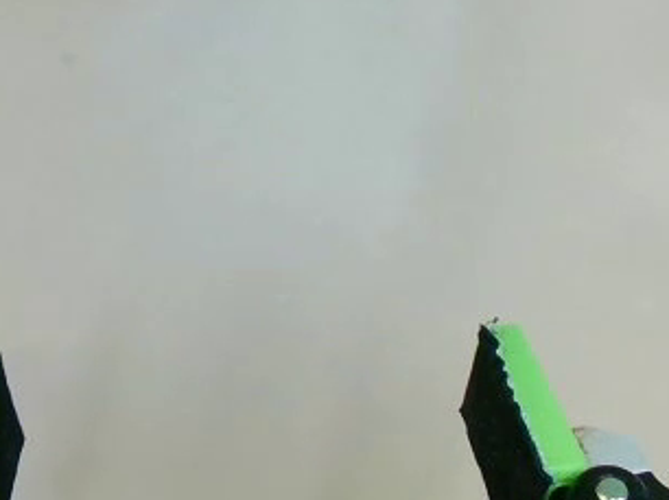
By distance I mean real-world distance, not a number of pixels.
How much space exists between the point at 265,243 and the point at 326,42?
80mm

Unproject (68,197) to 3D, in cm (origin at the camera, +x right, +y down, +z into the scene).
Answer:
(-10.0, -1.9, 28.7)

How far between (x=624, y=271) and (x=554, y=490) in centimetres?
22.4

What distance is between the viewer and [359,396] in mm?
298

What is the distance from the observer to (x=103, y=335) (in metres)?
0.289

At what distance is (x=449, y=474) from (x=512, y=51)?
0.166 meters

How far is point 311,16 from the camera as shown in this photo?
0.294 m

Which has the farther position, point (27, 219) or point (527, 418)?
point (27, 219)

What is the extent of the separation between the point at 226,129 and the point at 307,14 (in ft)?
0.179

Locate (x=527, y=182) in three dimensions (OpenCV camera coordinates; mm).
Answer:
(76, -25, 303)

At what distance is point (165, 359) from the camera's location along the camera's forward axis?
0.291 meters

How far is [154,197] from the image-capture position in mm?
290

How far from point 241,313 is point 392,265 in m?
0.059

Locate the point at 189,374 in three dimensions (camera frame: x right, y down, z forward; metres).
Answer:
(-0.053, 0.047, 0.292)

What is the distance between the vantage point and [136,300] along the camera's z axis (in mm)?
290

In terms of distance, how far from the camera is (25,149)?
285 millimetres

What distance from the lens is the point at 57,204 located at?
28.7 centimetres

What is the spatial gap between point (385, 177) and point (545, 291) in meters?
0.077

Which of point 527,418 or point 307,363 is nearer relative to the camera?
point 527,418

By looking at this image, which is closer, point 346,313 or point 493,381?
point 493,381

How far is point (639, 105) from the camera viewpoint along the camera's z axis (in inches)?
12.11
